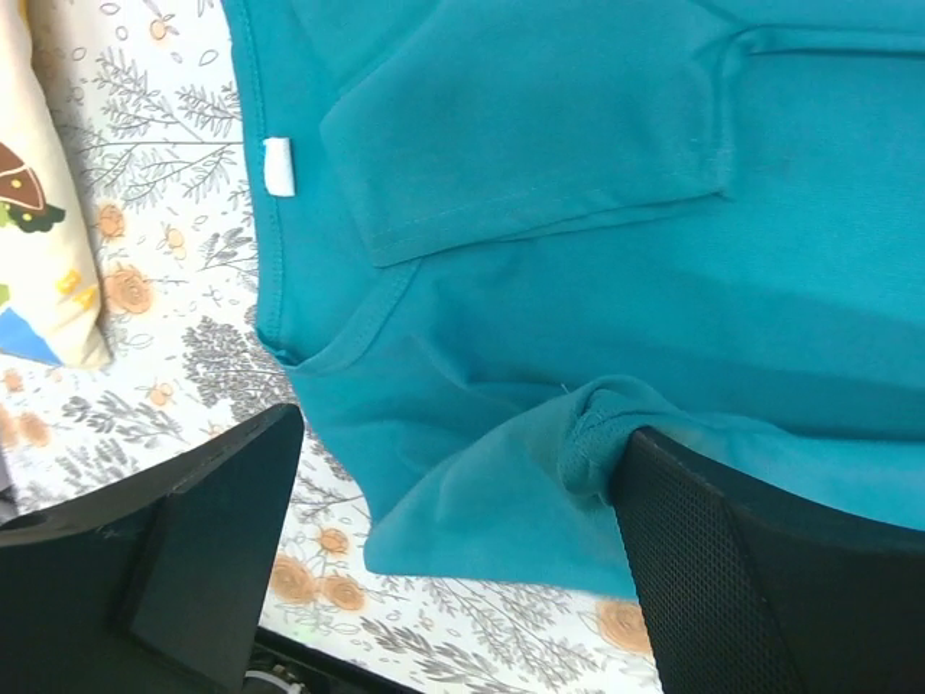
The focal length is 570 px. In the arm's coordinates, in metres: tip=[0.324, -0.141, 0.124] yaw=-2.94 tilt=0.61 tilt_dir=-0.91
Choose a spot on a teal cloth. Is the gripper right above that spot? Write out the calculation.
Teal cloth: pixel (583, 223)
Going straight down, the gripper lands at: (521, 318)
Gap right in the picture ~ 0.024 m
Gap up in the picture ~ 0.041 m
Picture right, in the arm's axes = (cos(yaw), sin(yaw)) = (cos(-2.94), sin(-2.94)) = (-0.980, -0.200)
Picture up, in the arm's axes = (-sin(yaw), cos(yaw)) = (0.200, -0.980)
Move = gap right * picture right + gap up * picture up = 0.024 * (-0.980, -0.200) + 0.041 * (0.200, -0.980) = (-0.015, -0.045) m
Goal = tip + move = (0.324, -0.141) + (-0.015, -0.045) = (0.309, -0.186) m
Length of the move = sqrt((-0.015)**2 + (-0.045)**2) = 0.047 m
Lined up (within 0.02 m)? 0.047 >= 0.02, so no
